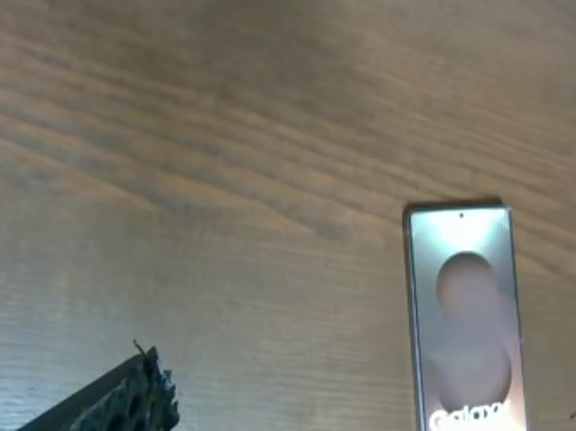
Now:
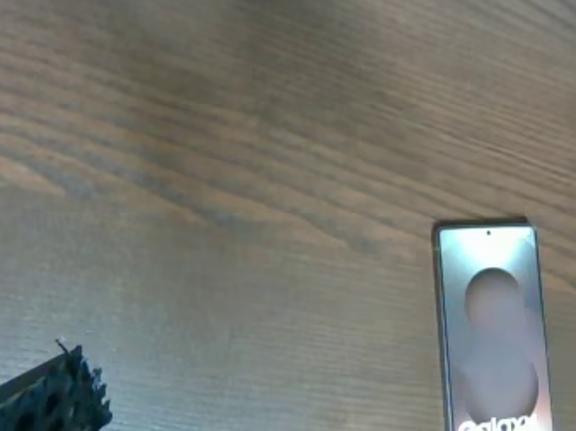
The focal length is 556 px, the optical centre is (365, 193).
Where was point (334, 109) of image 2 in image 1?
[298, 86]
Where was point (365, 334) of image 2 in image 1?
[332, 324]
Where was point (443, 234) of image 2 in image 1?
[415, 217]
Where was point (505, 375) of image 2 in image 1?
[478, 362]
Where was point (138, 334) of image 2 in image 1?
[86, 332]
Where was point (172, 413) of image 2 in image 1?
hidden
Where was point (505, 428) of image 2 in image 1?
[477, 416]
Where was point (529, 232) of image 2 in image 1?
[503, 214]
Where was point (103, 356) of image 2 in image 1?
[49, 357]
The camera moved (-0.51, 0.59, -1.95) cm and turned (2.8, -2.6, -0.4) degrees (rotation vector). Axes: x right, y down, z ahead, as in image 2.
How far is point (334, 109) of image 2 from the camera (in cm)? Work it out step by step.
In image 1: (298, 86)
Lens distortion: small
Corrected for the turn = (298, 86) rotated by (-2.8, 2.6, 0.4) degrees = (325, 114)
Parallax in x = 325 - 334 = -9 px, too small to triangulate
Depth: about 35.3 cm
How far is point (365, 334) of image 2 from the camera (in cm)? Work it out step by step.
In image 1: (332, 324)
Lens distortion: small
Corrected for the turn = (332, 324) rotated by (-2.8, 2.6, 0.4) degrees = (356, 353)
Parallax in y = 353 - 334 = 19 px
Pixels from centre = 353 - 193 = 160 px
Depth = (focal length * move down - pixels from centre * move ahead) / parallax = (556 * 0.59 - 160 * (-1.95)) / 19 = (328.04 - (-312)) / 19 = 640.04 / 19 = 33.7 cm
